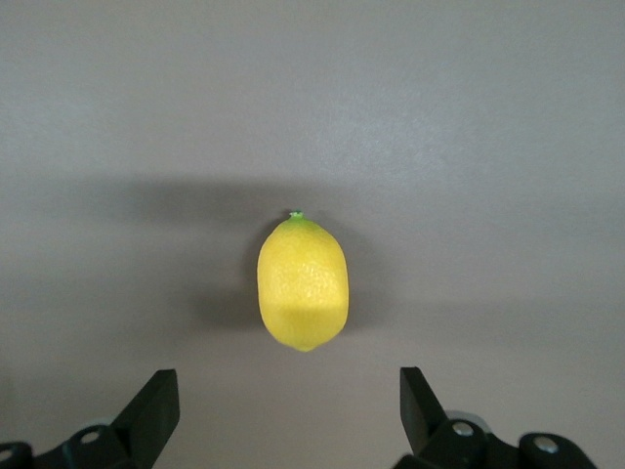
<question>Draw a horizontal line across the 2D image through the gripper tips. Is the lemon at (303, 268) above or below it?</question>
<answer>above</answer>
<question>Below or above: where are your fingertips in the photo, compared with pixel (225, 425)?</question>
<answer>above</answer>
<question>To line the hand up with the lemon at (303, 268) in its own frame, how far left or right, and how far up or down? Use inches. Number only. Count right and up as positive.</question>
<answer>0.2, 1.3</answer>
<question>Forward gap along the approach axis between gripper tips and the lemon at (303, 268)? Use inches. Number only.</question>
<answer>2.6</answer>
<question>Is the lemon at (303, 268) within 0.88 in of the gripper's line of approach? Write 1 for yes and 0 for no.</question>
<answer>0</answer>
